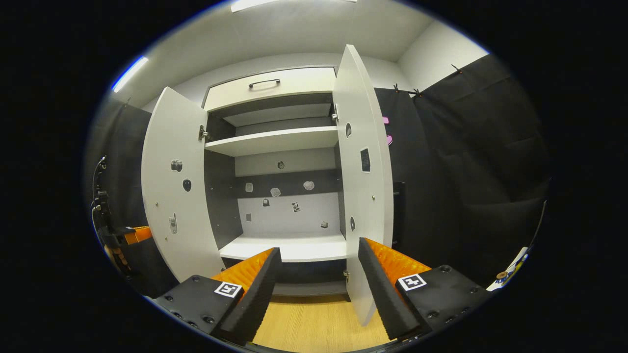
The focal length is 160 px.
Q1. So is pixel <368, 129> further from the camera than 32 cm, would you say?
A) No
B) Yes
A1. A) No

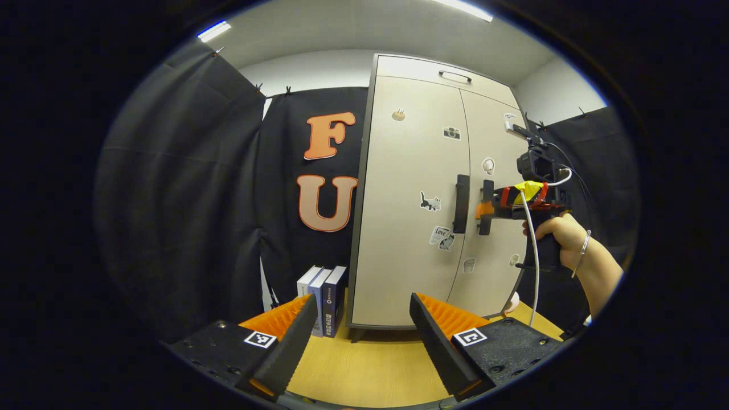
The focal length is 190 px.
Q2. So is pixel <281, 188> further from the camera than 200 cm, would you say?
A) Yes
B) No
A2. B) No

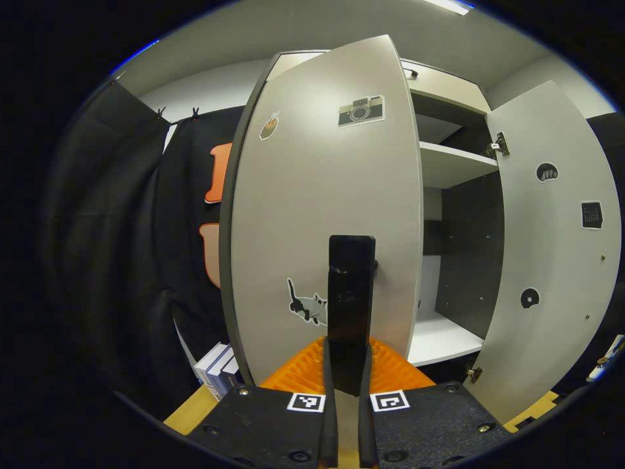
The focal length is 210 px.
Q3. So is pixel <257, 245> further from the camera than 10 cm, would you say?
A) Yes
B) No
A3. A) Yes

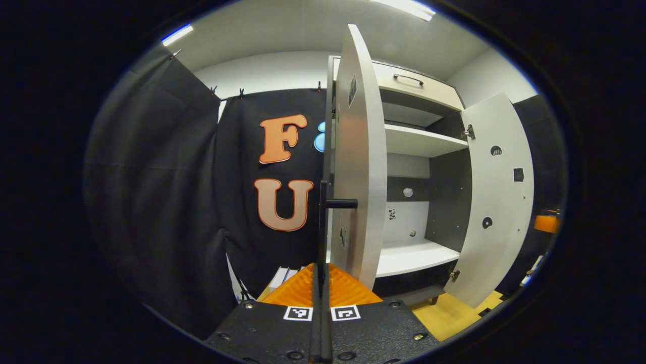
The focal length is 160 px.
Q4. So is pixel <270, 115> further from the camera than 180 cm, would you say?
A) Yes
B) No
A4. B) No

